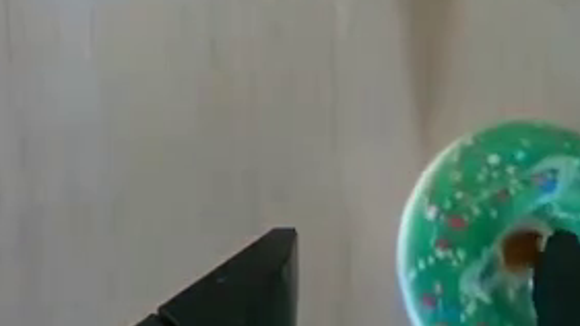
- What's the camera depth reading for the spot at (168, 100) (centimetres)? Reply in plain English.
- Seen from the camera, the spot at (168, 100) lies at a depth of 13 cm.
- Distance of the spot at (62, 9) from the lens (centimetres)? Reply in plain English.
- In this image, the depth of the spot at (62, 9) is roughly 13 cm.
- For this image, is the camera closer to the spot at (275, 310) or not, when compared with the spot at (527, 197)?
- yes
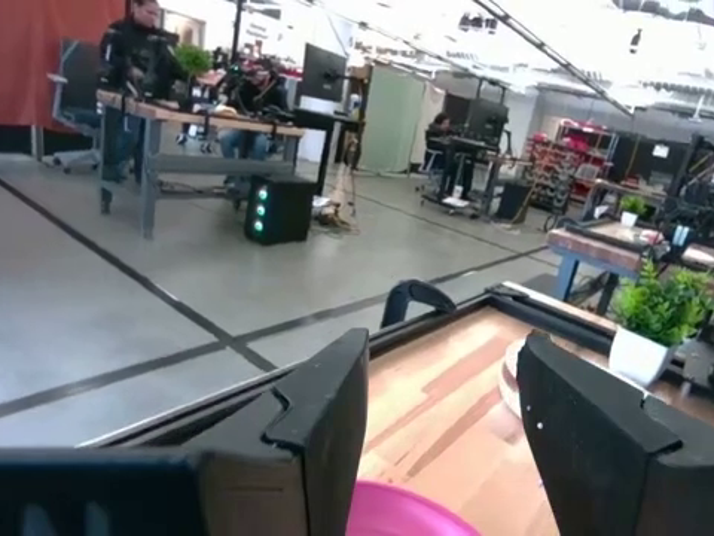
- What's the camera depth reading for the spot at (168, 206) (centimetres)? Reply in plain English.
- Seen from the camera, the spot at (168, 206) lies at a depth of 442 cm.
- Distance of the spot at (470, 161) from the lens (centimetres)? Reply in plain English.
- In this image, the depth of the spot at (470, 161) is roughly 542 cm.
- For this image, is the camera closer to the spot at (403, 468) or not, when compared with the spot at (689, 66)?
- yes
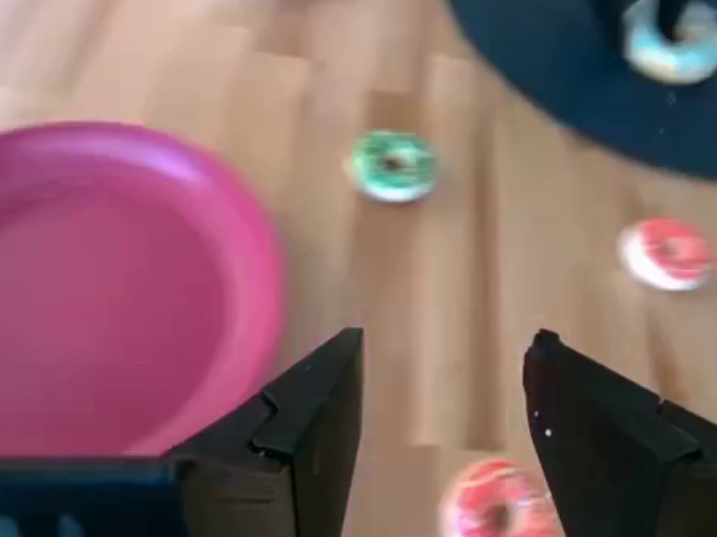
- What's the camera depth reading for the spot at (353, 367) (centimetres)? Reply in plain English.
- Seen from the camera, the spot at (353, 367) lies at a depth of 9 cm.
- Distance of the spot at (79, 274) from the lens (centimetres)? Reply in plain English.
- In this image, the depth of the spot at (79, 274) is roughly 27 cm.
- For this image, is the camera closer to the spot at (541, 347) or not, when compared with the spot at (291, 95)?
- yes
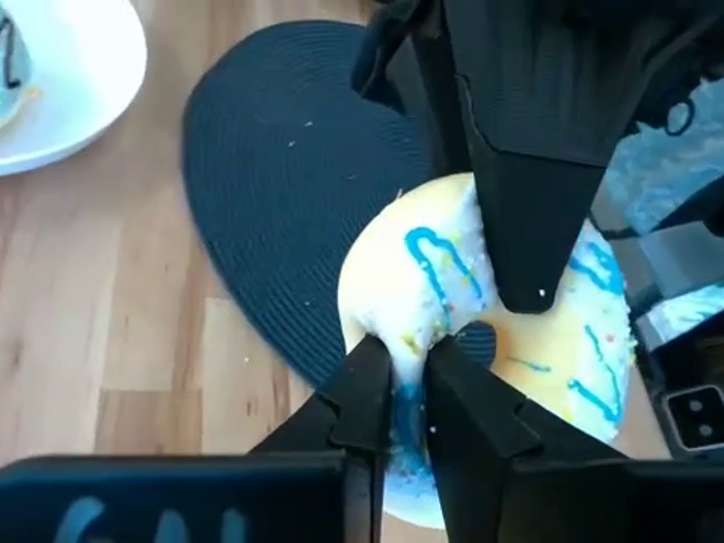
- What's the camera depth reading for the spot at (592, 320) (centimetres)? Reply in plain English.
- Seen from the camera, the spot at (592, 320) lies at a depth of 12 cm.
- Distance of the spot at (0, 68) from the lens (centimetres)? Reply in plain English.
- In this image, the depth of the spot at (0, 68) is roughly 23 cm.
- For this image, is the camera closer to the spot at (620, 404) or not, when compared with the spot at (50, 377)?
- yes
